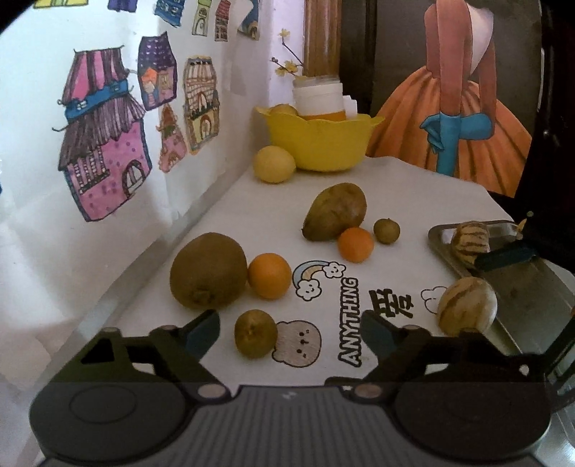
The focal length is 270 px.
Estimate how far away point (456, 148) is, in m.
0.67
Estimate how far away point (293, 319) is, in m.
0.19
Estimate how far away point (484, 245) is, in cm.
21.3
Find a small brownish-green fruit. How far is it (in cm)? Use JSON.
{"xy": [255, 333], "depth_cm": 15.1}
